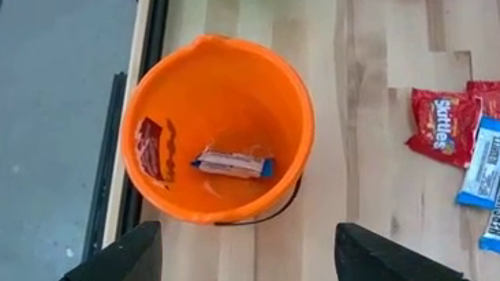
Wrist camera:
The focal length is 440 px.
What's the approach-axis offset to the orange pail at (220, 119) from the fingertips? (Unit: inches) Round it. About 15 inches.
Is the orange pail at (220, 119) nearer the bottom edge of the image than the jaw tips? No.
